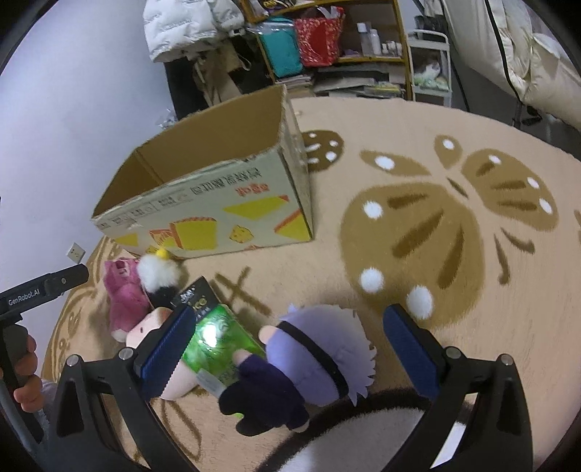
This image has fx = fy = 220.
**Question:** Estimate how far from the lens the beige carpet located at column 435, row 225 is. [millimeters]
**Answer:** It's about 184mm away.

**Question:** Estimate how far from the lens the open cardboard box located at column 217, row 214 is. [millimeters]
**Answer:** It's about 183mm away.

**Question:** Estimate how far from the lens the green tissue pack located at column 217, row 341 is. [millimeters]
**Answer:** It's about 139mm away.

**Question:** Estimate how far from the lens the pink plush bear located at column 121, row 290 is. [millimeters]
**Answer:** It's about 184mm away.

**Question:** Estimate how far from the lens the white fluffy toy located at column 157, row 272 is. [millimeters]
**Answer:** It's about 200mm away.

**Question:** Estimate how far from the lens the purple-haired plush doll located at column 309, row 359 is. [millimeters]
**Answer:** It's about 111mm away.

